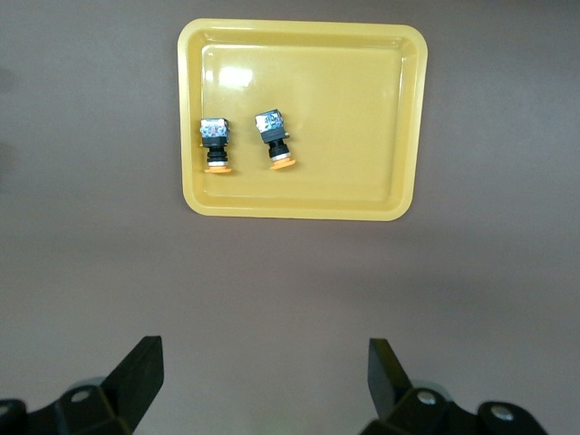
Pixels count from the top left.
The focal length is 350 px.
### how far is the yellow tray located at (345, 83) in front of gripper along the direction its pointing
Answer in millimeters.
360

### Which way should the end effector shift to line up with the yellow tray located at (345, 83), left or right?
right

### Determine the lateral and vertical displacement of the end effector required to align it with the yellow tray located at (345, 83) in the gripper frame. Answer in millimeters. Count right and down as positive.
[90, -212]

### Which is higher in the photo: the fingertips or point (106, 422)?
the fingertips

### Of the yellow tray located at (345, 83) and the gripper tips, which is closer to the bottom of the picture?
the gripper tips

